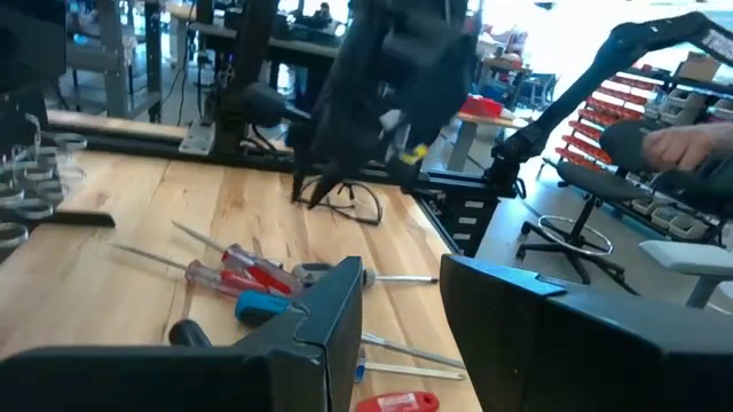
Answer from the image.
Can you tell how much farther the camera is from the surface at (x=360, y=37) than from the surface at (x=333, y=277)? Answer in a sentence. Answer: Relative to the camera, the surface at (x=360, y=37) is deeper than the surface at (x=333, y=277) by 8.1 inches.
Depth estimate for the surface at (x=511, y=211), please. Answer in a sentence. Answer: The surface at (x=511, y=211) appears at a camera distance of 115.9 inches.
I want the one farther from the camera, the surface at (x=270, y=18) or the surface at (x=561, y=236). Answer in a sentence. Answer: Of the surface at (x=270, y=18) and the surface at (x=561, y=236), the more distant from the viewpoint is the surface at (x=561, y=236).
